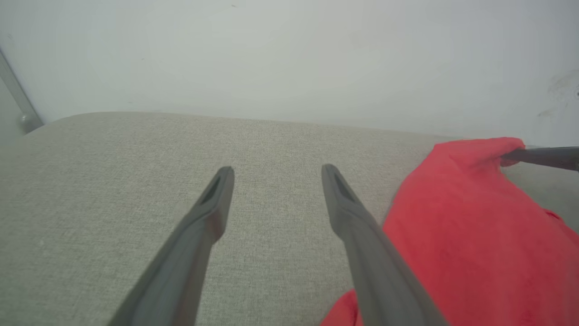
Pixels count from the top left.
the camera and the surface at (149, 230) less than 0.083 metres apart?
No.

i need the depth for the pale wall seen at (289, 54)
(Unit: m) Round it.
Approximately 0.48 metres.

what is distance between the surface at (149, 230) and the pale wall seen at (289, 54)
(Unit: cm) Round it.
Approximately 43 centimetres.

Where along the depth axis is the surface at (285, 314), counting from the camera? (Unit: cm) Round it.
Approximately 15 centimetres.

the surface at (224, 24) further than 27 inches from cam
No.

